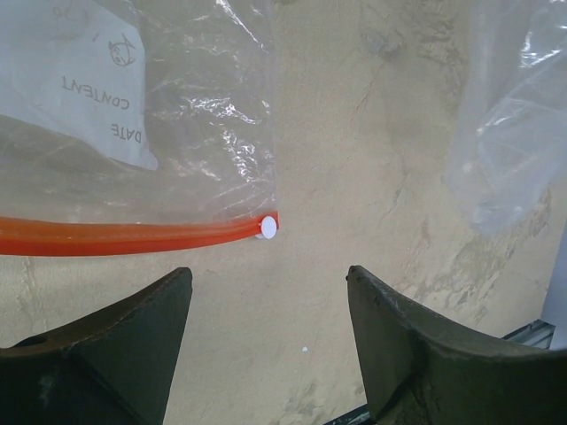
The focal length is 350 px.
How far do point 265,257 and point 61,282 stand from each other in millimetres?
129

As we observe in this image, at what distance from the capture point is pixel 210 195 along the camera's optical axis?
224 millimetres

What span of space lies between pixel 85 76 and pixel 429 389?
126 mm

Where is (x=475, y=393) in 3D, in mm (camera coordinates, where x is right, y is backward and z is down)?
(29, -53, 28)

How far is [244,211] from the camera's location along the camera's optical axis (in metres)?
0.239

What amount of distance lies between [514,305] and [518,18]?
40.9 cm

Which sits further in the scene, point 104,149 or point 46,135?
point 46,135

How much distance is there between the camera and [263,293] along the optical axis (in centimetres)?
26.5

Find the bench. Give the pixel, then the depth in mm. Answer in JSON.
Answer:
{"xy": [354, 177], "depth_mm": 289}

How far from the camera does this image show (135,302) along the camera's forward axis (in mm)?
101

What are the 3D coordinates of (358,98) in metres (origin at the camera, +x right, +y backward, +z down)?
(0.056, -0.271, -0.092)

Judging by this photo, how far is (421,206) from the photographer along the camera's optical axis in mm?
347

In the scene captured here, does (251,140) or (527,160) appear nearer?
(251,140)

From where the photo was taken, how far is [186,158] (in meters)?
0.210

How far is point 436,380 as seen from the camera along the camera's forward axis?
0.207 ft

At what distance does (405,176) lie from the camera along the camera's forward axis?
0.324m

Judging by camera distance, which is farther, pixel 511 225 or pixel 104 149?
pixel 511 225

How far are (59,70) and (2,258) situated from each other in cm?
12.5
